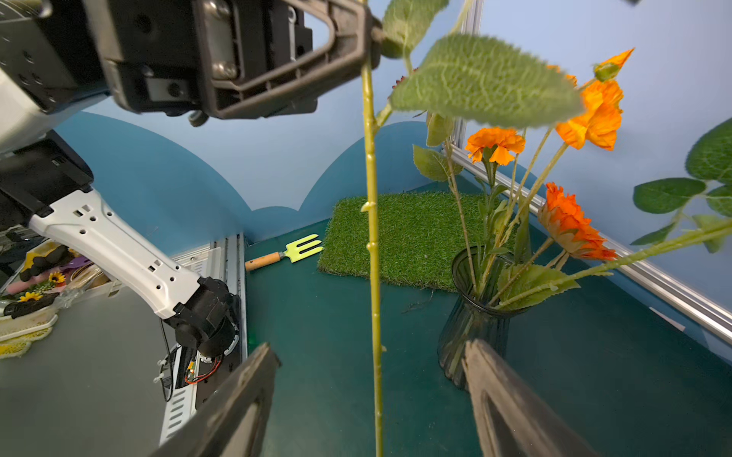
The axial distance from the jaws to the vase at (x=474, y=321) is 7.3 inches.
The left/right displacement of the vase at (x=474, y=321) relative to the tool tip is 5.6 inches right.
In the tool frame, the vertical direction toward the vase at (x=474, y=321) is down.
